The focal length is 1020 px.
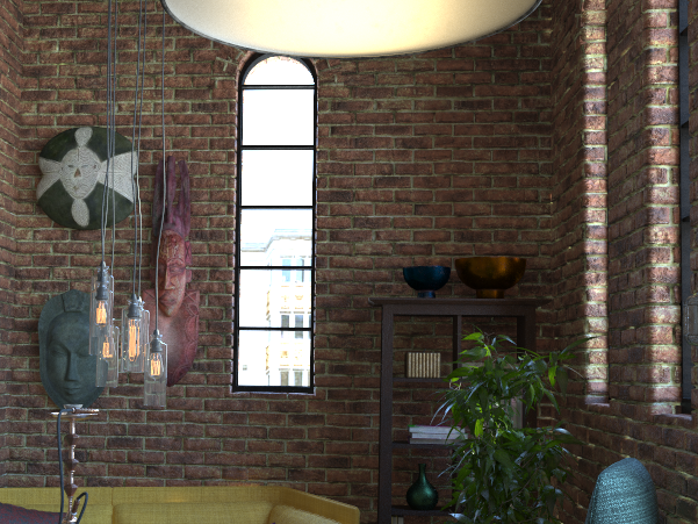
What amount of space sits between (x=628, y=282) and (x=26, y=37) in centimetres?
329

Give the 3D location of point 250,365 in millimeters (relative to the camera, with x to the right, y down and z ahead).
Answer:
(-501, 526, 5168)

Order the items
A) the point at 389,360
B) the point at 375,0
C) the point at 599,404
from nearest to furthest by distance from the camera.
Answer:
the point at 375,0 < the point at 599,404 < the point at 389,360

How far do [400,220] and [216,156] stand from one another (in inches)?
38.4

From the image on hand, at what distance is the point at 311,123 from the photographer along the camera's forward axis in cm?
529

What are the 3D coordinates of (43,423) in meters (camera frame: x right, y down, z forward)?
(-1.53, 0.81, 5.01)

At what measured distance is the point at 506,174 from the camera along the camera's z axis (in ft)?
16.9

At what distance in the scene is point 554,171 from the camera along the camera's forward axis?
16.6 ft

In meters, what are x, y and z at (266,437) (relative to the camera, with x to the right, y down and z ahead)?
(-0.41, 0.87, 5.01)

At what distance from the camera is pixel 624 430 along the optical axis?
372cm

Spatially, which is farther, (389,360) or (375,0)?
(389,360)

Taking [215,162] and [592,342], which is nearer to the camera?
[592,342]

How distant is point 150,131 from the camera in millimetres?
5157

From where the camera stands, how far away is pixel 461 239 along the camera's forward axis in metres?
5.10

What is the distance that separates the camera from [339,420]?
501 cm

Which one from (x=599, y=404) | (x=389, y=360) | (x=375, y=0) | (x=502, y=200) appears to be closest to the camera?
(x=375, y=0)

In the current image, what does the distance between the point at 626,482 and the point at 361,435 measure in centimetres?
232

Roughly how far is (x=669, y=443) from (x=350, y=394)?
2.06 meters

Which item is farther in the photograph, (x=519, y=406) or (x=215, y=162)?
(x=215, y=162)

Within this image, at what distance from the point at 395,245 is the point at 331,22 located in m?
3.43

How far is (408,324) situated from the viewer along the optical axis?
5.06m

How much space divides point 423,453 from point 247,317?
1.11 metres

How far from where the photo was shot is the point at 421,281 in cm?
472
